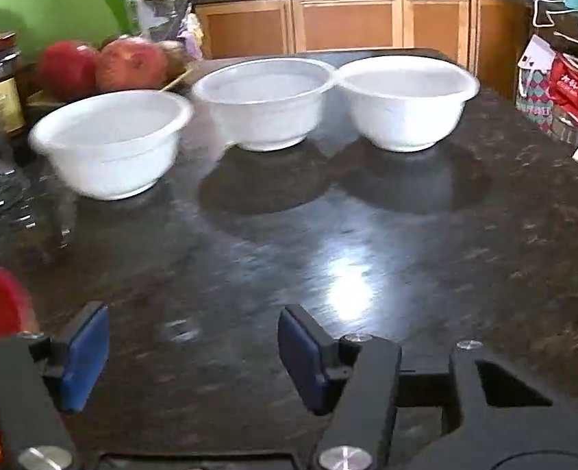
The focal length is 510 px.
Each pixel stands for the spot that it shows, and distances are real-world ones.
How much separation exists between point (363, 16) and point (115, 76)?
226.4cm

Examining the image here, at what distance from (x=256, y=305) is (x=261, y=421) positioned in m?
0.080

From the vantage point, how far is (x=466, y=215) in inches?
13.94

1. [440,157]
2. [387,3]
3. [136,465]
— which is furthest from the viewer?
[387,3]

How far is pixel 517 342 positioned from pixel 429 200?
147mm

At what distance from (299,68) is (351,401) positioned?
0.437 metres

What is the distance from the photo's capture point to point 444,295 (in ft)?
0.939

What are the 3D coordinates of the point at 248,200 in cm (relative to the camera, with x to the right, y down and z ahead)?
(-3.0, -2.6, 38.0)

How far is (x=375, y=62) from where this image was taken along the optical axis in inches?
18.56

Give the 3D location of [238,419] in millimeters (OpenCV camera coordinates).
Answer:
(-20, 84, 221)

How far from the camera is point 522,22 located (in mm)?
2495

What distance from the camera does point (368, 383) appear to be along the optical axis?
0.267 ft

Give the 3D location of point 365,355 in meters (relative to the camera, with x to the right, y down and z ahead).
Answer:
(0.014, 0.022, 0.091)

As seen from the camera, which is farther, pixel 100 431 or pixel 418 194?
pixel 418 194

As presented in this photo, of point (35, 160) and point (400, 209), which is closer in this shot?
point (400, 209)

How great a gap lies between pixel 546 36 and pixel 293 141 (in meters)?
2.138

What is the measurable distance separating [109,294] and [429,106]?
275mm

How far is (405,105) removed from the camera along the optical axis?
0.387 meters

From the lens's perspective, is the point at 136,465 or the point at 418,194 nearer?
the point at 136,465

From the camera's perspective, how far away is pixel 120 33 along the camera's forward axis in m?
0.680

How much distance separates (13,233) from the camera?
13.72 inches

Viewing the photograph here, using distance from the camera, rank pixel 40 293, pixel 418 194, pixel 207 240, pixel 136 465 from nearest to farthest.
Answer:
pixel 136 465, pixel 40 293, pixel 207 240, pixel 418 194

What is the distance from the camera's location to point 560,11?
1.847 m
